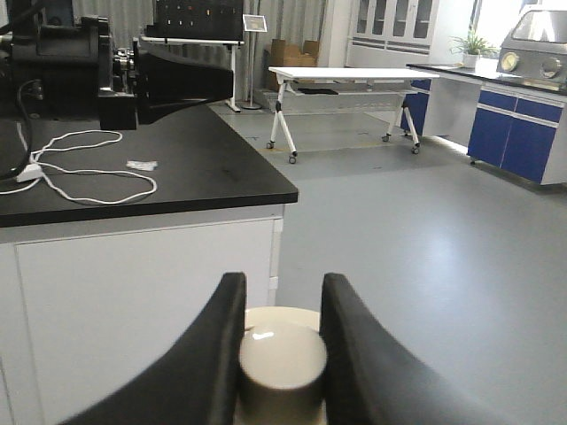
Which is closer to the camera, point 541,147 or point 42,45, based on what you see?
point 42,45

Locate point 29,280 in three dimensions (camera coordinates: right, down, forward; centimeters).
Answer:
(-47.7, 15.8, 83.2)

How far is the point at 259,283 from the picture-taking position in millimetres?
999

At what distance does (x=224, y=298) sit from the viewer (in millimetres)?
104

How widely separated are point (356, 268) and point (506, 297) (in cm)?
67.4

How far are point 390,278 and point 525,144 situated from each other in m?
2.039

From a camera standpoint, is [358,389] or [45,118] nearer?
[358,389]

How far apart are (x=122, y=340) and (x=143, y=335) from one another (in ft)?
0.138

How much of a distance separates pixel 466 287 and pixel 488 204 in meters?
1.214

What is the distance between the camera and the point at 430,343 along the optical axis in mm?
1670

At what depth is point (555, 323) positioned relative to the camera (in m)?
1.819

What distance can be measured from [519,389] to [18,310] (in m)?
1.507

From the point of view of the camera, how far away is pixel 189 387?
0.235 feet

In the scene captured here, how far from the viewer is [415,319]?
1.800m

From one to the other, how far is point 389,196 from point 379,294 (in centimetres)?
128.4

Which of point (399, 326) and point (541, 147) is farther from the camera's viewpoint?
point (541, 147)

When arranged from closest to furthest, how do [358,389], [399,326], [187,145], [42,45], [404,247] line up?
[358,389] < [42,45] < [187,145] < [399,326] < [404,247]

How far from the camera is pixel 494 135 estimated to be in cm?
364.7

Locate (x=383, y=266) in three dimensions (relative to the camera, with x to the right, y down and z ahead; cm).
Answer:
(50.7, 34.8, 219.4)

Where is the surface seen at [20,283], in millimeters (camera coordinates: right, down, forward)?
(-492, 164, 829)

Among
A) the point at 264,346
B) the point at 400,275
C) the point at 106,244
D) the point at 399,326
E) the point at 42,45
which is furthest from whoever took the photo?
the point at 400,275

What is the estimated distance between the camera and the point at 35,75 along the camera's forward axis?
0.906 feet

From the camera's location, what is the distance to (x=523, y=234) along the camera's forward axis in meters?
2.634
